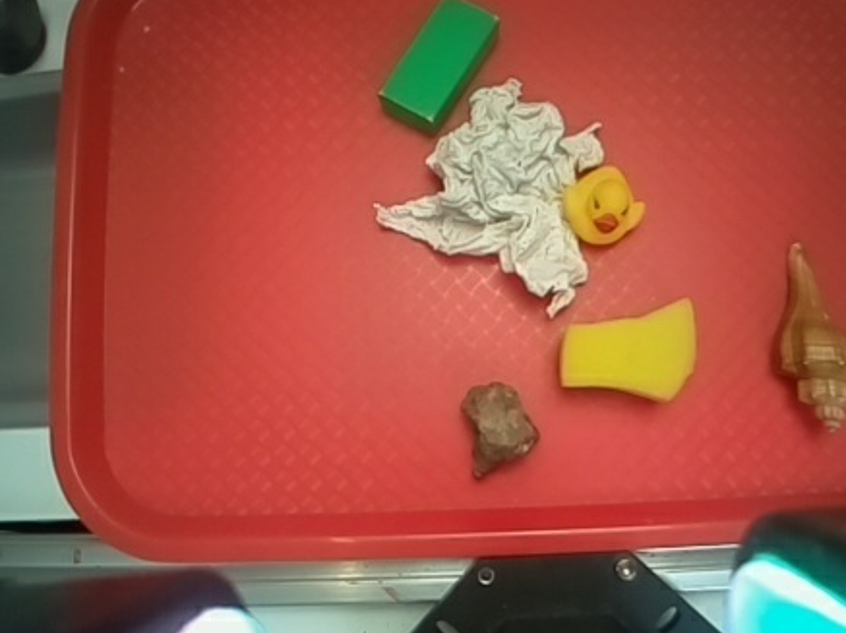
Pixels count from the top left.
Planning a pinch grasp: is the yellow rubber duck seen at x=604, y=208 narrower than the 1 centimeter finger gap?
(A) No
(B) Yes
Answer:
A
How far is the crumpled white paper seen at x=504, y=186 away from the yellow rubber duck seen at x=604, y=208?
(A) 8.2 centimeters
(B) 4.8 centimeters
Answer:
B
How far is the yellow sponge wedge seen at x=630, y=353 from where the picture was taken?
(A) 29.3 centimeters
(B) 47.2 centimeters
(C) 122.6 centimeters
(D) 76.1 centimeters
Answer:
A
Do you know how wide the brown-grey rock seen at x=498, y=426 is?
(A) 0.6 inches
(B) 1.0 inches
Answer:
B
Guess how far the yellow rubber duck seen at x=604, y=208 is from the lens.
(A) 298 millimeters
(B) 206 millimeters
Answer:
A
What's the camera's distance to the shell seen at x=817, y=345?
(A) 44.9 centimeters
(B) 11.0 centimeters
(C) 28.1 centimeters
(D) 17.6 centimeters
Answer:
C
